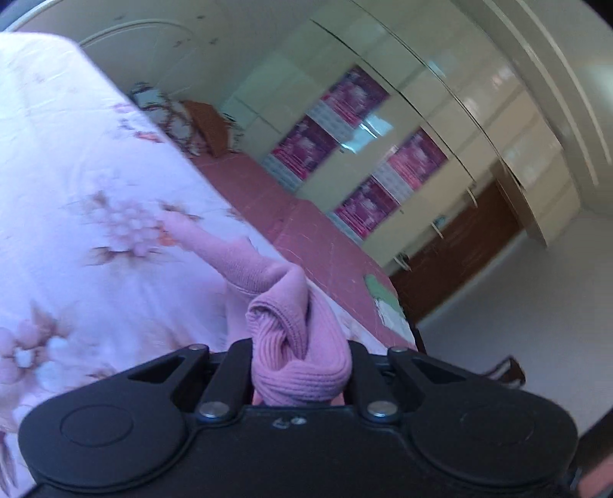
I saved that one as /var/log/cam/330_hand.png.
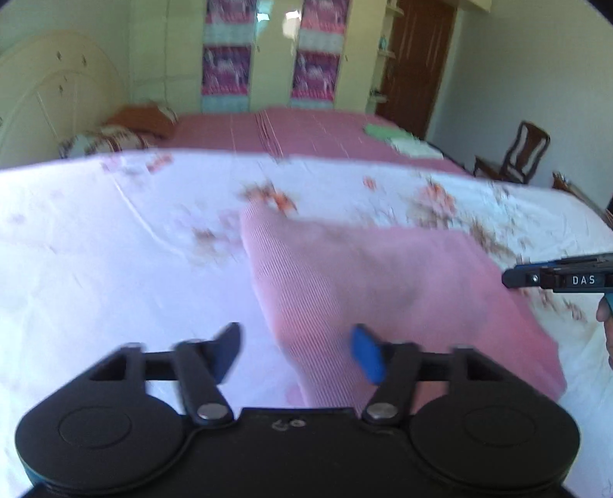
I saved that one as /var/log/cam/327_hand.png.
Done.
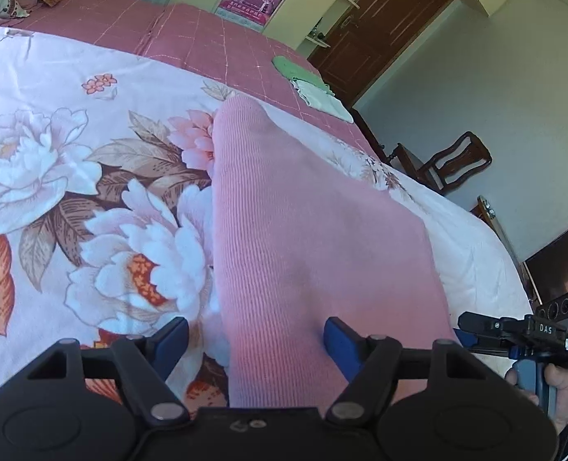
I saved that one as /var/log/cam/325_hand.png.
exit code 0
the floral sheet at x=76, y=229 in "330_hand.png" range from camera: 19cm
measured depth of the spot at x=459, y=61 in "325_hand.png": 226cm
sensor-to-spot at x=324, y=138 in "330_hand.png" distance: 218cm
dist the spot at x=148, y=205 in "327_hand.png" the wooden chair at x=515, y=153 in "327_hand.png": 296cm
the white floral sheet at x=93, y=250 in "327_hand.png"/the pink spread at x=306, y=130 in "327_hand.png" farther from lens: The pink spread
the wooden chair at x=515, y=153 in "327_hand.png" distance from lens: 212cm
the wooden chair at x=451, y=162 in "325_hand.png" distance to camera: 225cm
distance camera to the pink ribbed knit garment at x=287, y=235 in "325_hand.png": 16cm
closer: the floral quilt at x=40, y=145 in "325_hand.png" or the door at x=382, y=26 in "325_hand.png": The floral quilt
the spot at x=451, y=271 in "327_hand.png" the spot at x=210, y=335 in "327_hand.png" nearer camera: The spot at x=210, y=335 in "327_hand.png"
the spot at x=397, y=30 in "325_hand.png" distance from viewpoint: 247cm
